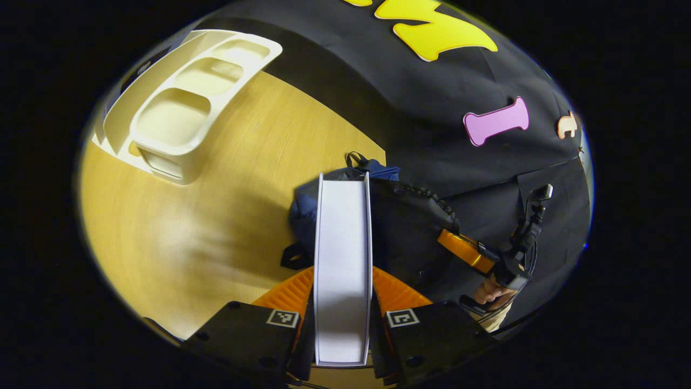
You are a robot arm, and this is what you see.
the white book at (344, 265) depth value - 10.5 cm.
the spot at (261, 118) depth value - 35.0 cm.
the spot at (278, 248) depth value - 33.9 cm.
the spot at (274, 164) depth value - 36.9 cm.
the spot at (462, 141) depth value - 49.3 cm.
the spot at (466, 135) depth value - 45.8 cm.
farther from viewpoint the spot at (402, 158) vs the spot at (233, 270) - The spot at (402, 158).
true distance the spot at (278, 248) to the white book at (344, 265) - 28.6 cm.
